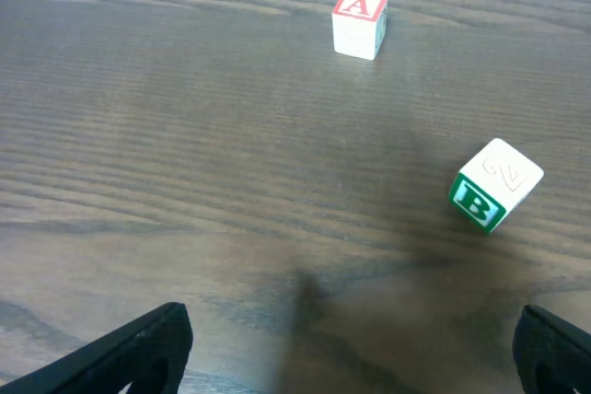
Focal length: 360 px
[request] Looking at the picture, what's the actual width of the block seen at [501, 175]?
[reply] Around 0.041 metres.
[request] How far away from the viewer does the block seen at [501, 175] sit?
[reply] Around 0.172 metres.
